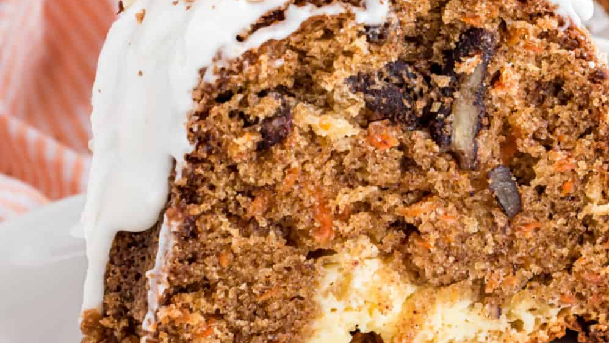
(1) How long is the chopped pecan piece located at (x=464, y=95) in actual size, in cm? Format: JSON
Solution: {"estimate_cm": 2.5}
